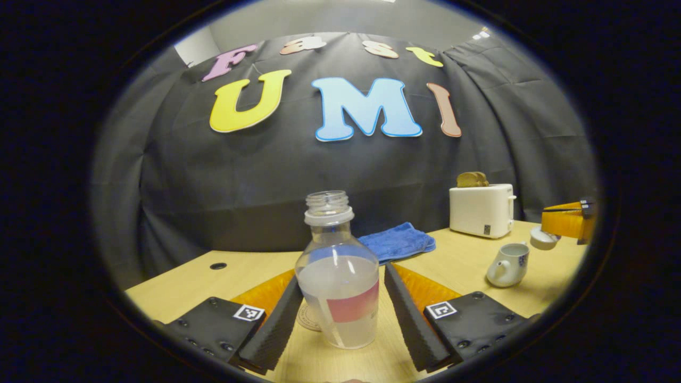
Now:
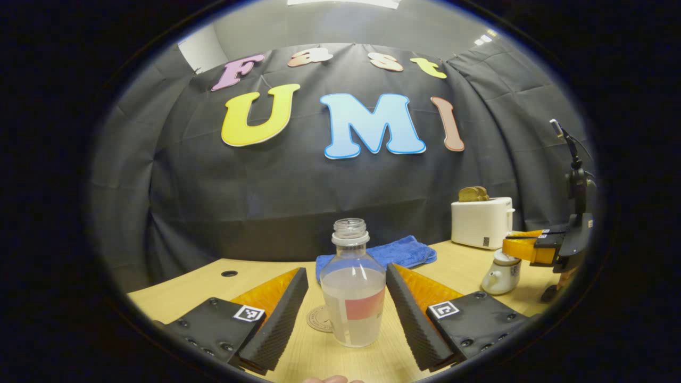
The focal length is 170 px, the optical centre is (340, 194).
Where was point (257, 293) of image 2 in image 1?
on the gripper
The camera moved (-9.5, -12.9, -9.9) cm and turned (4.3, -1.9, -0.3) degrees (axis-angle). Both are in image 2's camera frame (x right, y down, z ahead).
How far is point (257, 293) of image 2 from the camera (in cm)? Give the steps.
Match in image 1: it moves with the camera, so can't triangulate
Depth ≈ 8.4 cm
